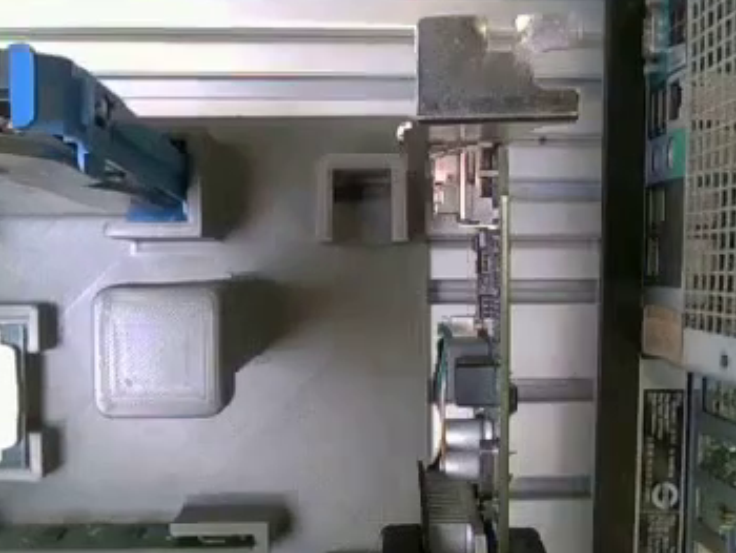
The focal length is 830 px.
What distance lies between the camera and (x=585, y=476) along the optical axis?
323 millimetres

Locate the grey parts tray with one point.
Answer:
(297, 480)

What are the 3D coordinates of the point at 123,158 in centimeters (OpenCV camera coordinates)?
(-6.0, -2.9, 20.6)

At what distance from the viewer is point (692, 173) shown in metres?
0.26

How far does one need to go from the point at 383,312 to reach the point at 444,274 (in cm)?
2.9

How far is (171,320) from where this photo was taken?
7.00 inches

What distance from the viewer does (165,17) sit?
0.33 metres

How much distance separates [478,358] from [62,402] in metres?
0.22

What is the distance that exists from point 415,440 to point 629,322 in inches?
3.67

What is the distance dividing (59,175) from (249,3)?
13.9 cm

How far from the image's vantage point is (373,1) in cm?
32.4

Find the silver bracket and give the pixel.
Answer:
(495,78)

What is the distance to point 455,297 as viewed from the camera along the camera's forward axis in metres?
0.33

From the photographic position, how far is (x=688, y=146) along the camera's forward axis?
266 millimetres

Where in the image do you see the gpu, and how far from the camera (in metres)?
(467, 394), 0.144 metres

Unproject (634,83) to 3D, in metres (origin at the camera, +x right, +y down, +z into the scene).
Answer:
(0.098, -0.071, 0.304)

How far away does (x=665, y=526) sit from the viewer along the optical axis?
306 mm
